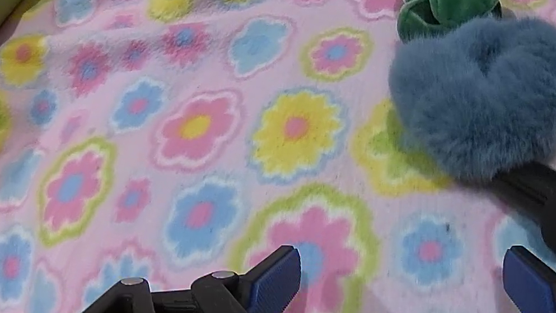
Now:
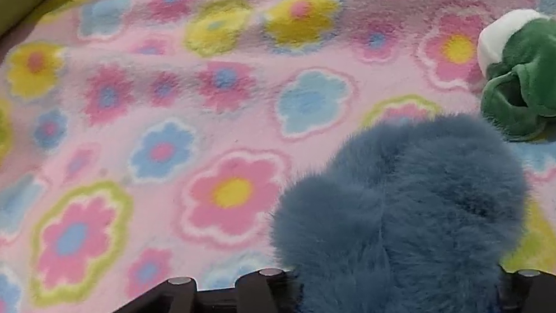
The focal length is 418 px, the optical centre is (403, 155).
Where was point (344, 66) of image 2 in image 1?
[284, 11]
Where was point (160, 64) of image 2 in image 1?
[129, 35]
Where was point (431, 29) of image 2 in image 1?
out of view
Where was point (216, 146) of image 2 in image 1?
[182, 93]
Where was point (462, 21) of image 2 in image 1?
out of view
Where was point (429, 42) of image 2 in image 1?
out of view
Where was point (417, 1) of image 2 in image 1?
out of view
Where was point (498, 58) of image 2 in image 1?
out of view
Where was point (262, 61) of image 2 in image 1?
[215, 18]
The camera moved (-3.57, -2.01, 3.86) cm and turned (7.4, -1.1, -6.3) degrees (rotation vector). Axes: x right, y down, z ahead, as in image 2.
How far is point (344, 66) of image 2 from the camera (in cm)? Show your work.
In image 1: (284, 11)
Lens distortion: too large to triangulate
Depth ~ 27.9 cm
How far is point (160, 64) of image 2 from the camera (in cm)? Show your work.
In image 1: (129, 35)
Lens distortion: too large to triangulate
Depth ~ 24.4 cm
